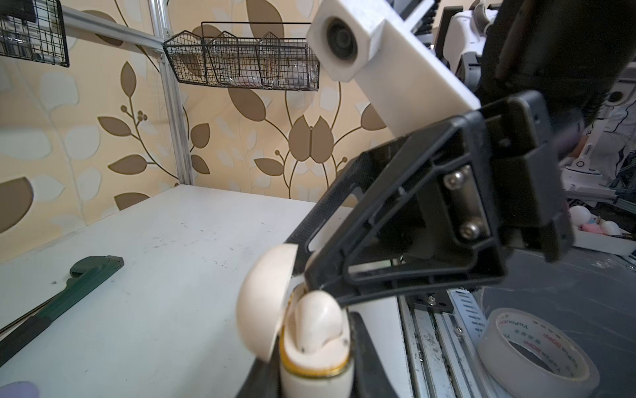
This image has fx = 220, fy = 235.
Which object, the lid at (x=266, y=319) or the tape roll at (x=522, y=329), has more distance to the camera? For the lid at (x=266, y=319) versus the tape roll at (x=522, y=329), the deeper object is the tape roll.
